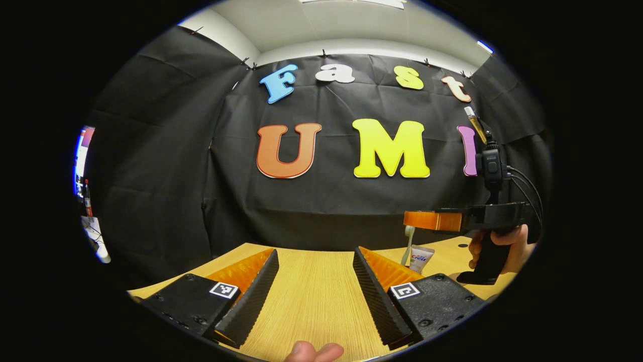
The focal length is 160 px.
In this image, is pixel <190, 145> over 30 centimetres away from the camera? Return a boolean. true
